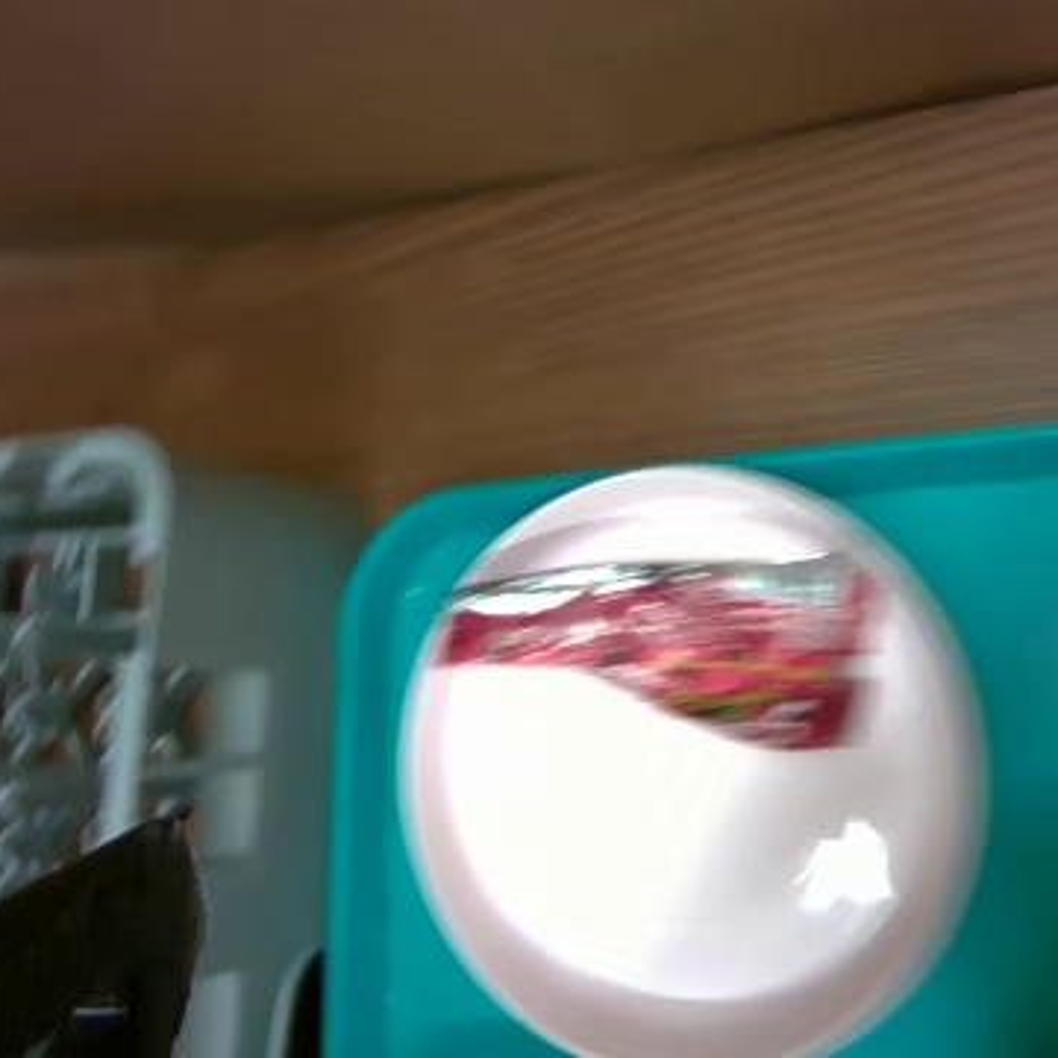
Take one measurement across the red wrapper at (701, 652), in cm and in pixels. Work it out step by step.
Real size ≈ 13.9 cm
Edges: (442, 652), (859, 652)
Apparent size = 859 - 442 = 417 px
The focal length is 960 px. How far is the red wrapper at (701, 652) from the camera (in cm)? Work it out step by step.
Depth = focal length · real size / apparent size = 960 · 13.9 / 417 = 32.0 cm
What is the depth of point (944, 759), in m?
0.272
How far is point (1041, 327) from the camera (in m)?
0.305
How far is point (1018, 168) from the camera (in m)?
0.317
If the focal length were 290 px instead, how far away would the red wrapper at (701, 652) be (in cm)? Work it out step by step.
Depth = focal length · real size / apparent size = 290 · 13.9 / 417 = 9.7 cm
